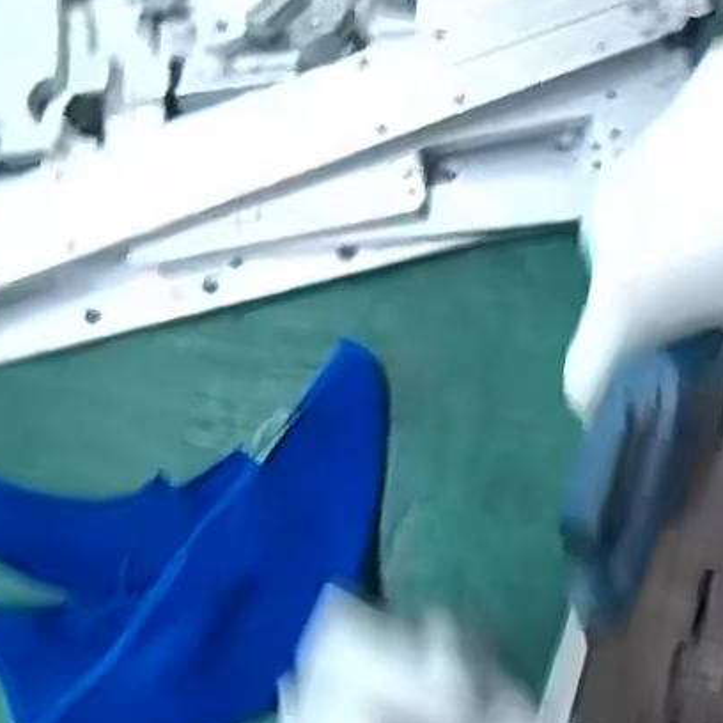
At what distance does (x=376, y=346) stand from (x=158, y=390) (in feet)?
0.36

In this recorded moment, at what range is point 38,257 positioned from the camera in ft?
1.79

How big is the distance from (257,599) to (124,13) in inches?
12.22

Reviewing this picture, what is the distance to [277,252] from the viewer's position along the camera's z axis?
558 millimetres

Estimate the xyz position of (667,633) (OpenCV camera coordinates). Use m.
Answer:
(0.138, 0.123, 0.487)

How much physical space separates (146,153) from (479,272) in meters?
0.17

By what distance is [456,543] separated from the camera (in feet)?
1.72

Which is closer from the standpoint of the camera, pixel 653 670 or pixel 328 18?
pixel 653 670

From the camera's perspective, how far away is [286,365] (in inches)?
22.17

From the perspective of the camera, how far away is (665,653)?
0.49 metres

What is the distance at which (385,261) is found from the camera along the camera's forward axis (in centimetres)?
55.7

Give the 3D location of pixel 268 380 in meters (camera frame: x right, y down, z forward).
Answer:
(-0.045, 0.009, 0.564)

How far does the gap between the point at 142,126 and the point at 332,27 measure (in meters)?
0.11

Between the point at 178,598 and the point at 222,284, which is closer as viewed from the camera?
the point at 178,598

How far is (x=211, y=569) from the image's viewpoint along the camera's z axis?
0.49 meters

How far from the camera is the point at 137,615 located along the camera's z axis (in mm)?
489

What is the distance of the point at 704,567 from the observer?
19.11 inches

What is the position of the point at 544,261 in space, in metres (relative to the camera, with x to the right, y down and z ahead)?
(0.091, -0.049, 0.544)

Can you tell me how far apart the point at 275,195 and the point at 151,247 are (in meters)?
0.06

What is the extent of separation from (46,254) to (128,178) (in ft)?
0.18

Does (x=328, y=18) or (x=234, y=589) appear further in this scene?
(x=328, y=18)
